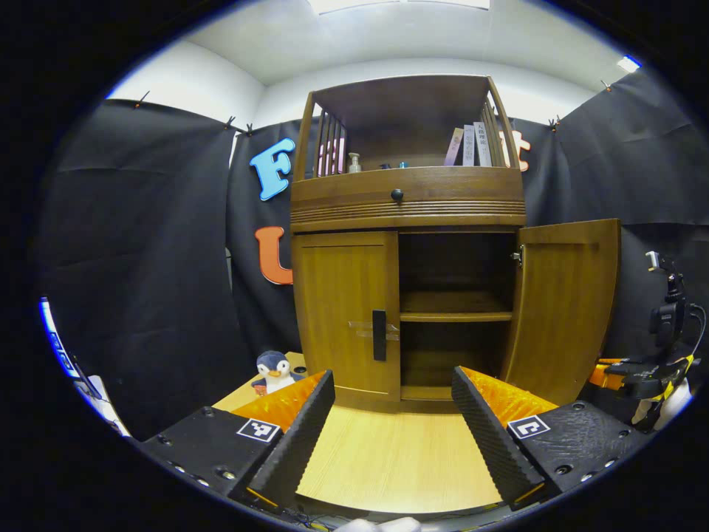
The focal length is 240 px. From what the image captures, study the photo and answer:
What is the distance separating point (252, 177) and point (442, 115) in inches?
36.43

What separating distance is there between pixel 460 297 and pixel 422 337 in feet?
0.98

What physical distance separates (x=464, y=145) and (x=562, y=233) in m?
0.48

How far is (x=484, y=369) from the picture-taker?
0.60m

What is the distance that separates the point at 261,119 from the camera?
1.05m

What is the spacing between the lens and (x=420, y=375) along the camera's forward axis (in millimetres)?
650

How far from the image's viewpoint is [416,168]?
17.67 inches

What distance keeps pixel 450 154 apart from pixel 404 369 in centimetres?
79.7

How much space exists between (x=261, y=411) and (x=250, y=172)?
1.25 m

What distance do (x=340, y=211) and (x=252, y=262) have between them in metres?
0.72

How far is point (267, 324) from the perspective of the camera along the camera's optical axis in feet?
3.56

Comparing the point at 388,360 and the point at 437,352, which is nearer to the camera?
the point at 388,360

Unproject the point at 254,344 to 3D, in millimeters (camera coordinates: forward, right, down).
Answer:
(1110, -545, 458)

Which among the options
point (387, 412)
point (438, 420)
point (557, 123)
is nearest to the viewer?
point (438, 420)

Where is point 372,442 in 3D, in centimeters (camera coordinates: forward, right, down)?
(42.6, 1.7, 49.1)

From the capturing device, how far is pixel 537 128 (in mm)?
725

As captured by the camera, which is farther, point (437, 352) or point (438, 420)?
point (437, 352)

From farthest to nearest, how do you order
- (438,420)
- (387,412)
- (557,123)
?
(557,123) > (387,412) > (438,420)

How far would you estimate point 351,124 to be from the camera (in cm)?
76.0

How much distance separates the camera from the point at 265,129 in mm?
1023

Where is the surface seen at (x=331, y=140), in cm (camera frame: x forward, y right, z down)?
(71.4, -10.0, -48.9)

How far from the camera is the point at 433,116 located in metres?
0.65

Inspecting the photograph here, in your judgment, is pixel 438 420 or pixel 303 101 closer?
pixel 438 420
